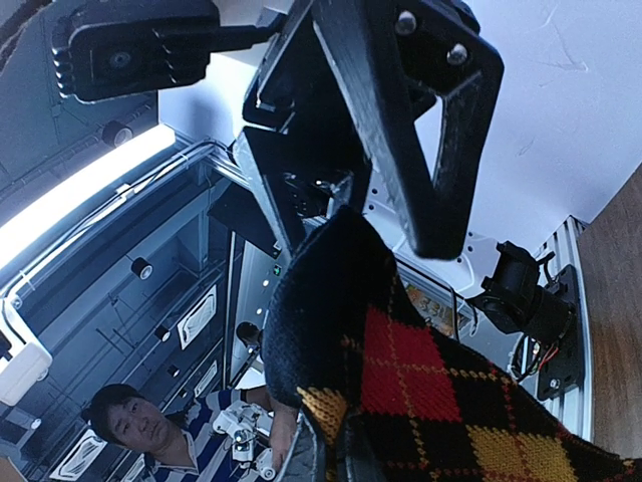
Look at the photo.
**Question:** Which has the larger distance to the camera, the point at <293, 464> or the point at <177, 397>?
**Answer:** point at <177, 397>

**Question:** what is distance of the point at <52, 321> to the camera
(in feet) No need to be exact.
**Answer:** 8

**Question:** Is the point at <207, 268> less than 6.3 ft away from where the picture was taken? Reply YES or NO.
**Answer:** NO

